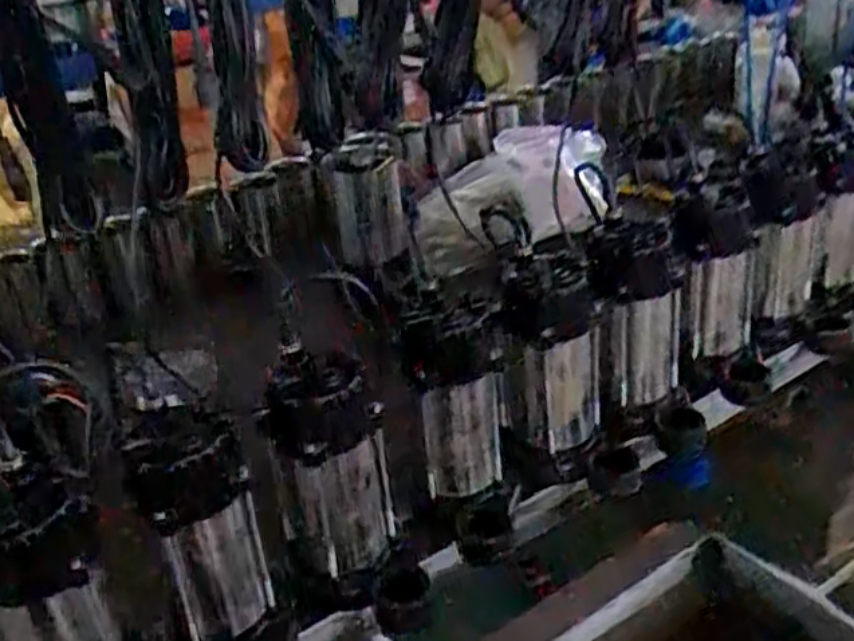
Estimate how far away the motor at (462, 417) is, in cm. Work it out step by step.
Endpoints: (441, 302), (471, 565)
Real span ≈ 26.5 cm
Span in pixels = √((471 - 441)² + (565 - 302)²) = 265 px
Focal length ≈ 840 px
Distance from the camera = focal length · real span / span in pixels = 840 · 26.5 / 265 = 84.0 cm
